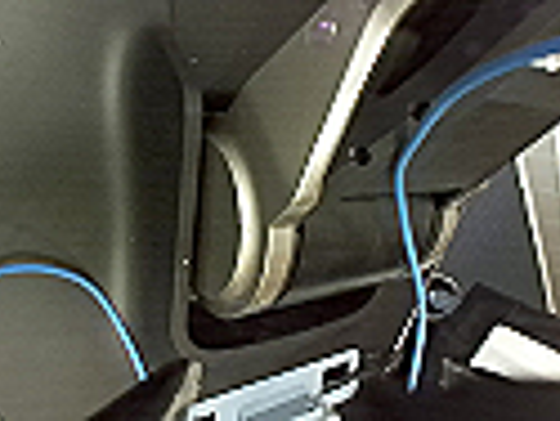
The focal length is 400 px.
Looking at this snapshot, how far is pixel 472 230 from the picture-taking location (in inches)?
50.72

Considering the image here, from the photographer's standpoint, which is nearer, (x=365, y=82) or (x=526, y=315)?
(x=365, y=82)

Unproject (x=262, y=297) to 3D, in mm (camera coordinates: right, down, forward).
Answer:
(-10, 48, 220)

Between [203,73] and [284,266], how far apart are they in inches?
6.47

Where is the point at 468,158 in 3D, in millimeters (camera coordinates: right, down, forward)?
(97, -26, 218)

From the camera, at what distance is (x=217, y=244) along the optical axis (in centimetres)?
22.6

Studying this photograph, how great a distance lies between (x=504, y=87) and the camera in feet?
0.554

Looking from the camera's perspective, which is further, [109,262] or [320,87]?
[109,262]

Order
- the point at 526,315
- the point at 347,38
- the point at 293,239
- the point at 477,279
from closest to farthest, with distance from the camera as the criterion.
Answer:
the point at 347,38, the point at 293,239, the point at 526,315, the point at 477,279

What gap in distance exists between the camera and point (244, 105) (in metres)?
0.212

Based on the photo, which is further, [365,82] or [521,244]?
[521,244]

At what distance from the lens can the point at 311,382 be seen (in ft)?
1.238

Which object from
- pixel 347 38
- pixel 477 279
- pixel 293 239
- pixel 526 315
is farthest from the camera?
pixel 477 279

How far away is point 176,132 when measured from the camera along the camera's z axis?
22.0 cm

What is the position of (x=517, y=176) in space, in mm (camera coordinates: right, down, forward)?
(749, -106, 1352)

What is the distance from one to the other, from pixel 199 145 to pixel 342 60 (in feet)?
0.303

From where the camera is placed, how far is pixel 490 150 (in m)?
0.219

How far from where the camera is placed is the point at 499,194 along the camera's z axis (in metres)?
1.320

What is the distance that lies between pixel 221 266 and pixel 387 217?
0.347 ft

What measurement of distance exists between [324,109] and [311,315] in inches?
8.64

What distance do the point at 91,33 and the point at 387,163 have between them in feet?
0.579

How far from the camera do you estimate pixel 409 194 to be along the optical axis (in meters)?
0.258

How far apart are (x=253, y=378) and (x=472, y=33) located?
0.294 meters
